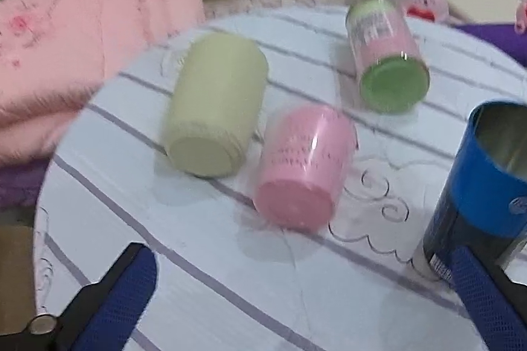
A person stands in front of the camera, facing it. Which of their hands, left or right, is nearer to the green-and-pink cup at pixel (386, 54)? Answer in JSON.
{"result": "left"}
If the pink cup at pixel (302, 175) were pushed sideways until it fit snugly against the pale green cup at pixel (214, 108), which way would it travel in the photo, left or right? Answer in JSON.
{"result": "left"}
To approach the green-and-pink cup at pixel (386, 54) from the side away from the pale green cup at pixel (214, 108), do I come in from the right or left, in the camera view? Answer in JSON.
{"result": "right"}
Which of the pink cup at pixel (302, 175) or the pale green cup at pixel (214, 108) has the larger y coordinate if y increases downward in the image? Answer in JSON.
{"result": "the pink cup"}
